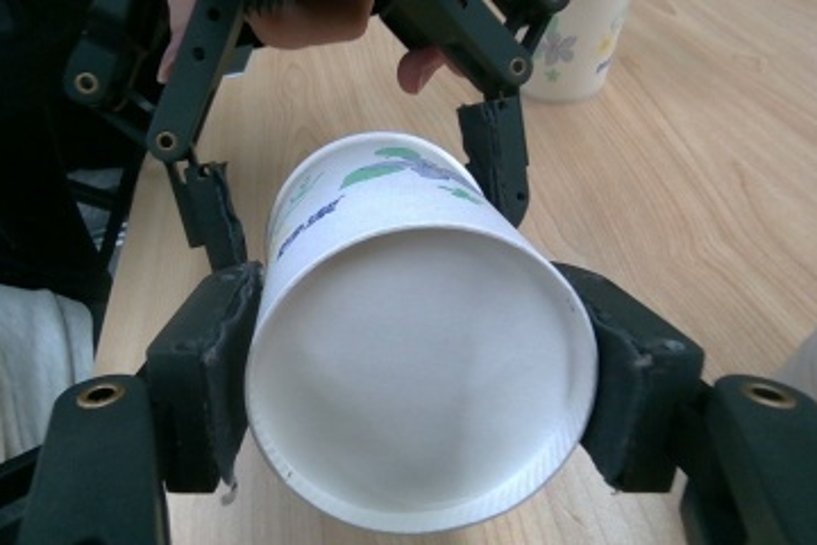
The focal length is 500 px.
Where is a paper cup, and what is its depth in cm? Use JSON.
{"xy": [423, 362], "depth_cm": 7.4}
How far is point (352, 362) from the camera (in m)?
0.074
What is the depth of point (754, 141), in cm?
25.9
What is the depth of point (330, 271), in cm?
7.0
